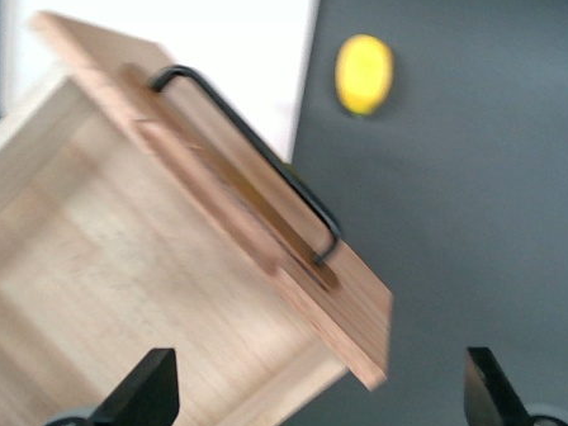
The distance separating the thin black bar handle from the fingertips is 211 millimetres.
